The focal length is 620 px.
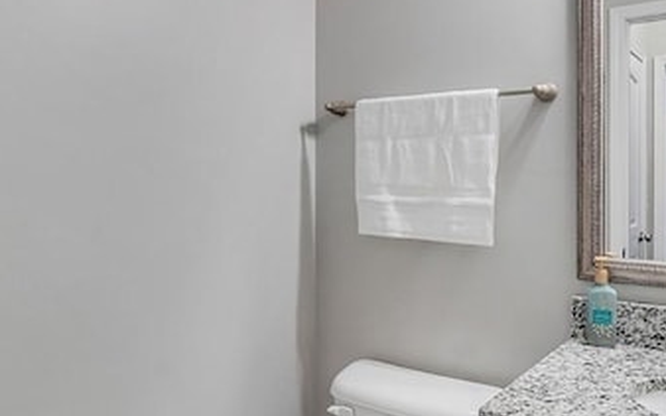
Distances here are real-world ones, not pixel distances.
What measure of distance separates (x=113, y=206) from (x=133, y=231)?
8 centimetres

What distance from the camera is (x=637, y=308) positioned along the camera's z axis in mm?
1345

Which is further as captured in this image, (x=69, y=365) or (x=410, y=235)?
(x=410, y=235)

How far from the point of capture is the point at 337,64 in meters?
1.82

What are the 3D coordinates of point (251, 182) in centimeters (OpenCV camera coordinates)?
(-22, -7, 165)

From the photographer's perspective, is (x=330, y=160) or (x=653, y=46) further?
(x=330, y=160)

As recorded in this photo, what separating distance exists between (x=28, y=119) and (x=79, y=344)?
0.46 m

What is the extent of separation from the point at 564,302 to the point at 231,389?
86cm

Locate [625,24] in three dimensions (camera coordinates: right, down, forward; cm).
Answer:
(66, -41, 136)

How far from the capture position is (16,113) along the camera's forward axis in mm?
1128

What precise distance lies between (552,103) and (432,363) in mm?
748

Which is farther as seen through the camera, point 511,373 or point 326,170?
point 326,170

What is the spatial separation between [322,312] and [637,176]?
97 cm

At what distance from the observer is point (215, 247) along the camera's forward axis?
1.55m

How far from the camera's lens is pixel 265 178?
5.58 ft

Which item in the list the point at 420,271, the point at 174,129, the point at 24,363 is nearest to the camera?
the point at 24,363

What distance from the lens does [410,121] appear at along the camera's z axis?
1.62 meters

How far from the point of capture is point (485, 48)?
155cm

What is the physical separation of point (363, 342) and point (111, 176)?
0.88 metres

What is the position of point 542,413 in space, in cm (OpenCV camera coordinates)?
(33, 32, 98)

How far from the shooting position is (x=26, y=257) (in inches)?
45.8

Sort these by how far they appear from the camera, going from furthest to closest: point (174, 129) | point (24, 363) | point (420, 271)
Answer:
point (420, 271), point (174, 129), point (24, 363)

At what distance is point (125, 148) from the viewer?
1316 mm
